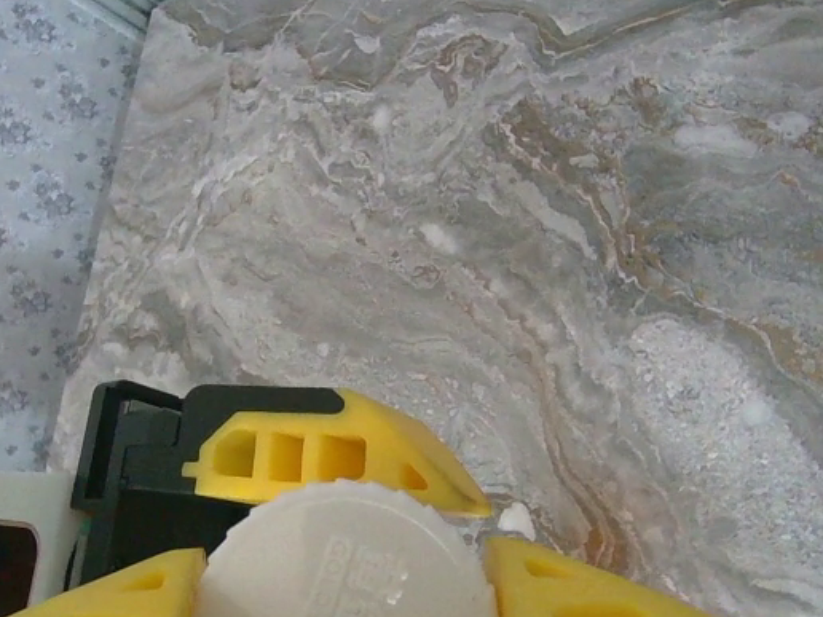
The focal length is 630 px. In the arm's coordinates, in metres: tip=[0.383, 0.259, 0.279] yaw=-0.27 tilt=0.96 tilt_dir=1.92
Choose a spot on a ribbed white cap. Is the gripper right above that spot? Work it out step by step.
Ribbed white cap: at (348, 606)
Going straight down, the gripper lands at: (340, 579)
Error right in the picture ≈ 0.012 m
Error up in the picture ≈ -0.002 m
Picture right, in the arm's axes = (cos(yaw), sin(yaw)) = (cos(-0.27), sin(-0.27)) = (0.964, -0.267)
Picture up, in the arm's axes = (-sin(yaw), cos(yaw)) = (0.267, 0.964)
Move = error right * picture right + error up * picture up = 0.012 * (0.964, -0.267) + (-0.002) * (0.267, 0.964) = (0.011, -0.005) m
Goal = tip + move = (0.383, 0.259) + (0.011, -0.005) = (0.394, 0.254) m
Length of the move = sqrt(0.011^2 + (-0.005)^2) = 0.012 m
Lined up (within 0.02 m)? 0.012 < 0.02, so yes
